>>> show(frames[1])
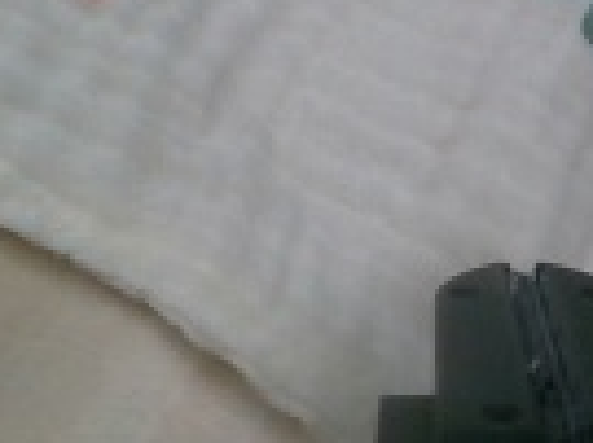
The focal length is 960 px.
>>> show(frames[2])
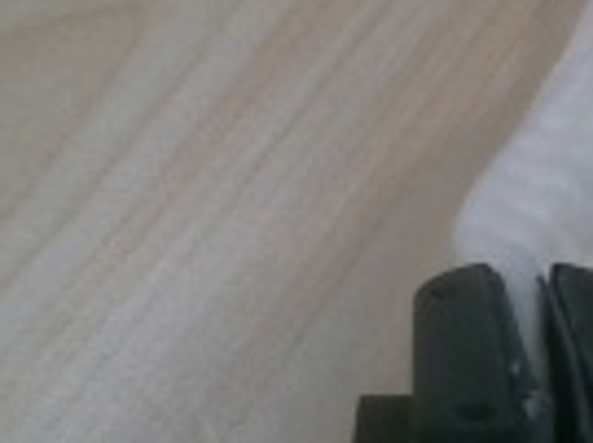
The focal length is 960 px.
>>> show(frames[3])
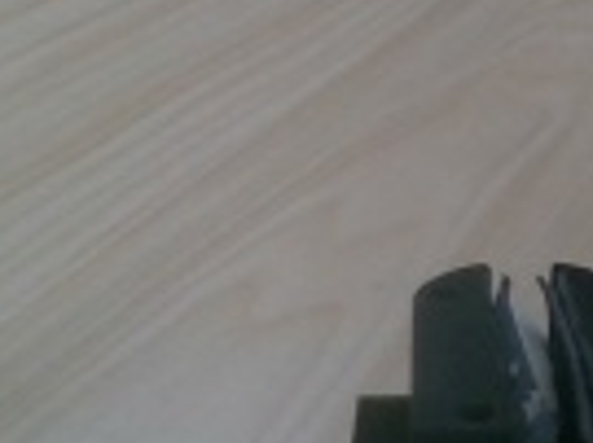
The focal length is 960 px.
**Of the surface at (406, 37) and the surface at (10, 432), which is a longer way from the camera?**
The surface at (406, 37), by depth.

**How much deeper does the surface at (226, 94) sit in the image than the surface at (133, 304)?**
53 millimeters.

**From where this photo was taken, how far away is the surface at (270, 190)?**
Looks like 274 millimeters.

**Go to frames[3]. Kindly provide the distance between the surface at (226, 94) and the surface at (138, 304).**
They're about 81 millimeters apart.

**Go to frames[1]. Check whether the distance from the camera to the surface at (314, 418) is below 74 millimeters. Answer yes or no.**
No

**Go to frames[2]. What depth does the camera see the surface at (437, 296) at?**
Roughly 97 millimeters.

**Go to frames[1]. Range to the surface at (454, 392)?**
Estimated at 79 millimeters.

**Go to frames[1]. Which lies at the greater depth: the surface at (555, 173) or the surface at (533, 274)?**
I'd go with the surface at (555, 173).

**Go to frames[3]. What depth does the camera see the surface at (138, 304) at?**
Somewhere near 243 millimeters.

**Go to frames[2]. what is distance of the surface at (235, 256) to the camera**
Maybe 128 millimeters.

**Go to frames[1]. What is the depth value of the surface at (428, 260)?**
Roughly 111 millimeters.

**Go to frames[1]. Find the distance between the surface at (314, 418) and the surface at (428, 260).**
About 23 millimeters, straight-line.

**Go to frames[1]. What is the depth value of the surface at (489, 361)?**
82 millimeters.

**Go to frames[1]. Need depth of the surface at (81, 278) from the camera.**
The camera is 121 millimeters from the surface at (81, 278).

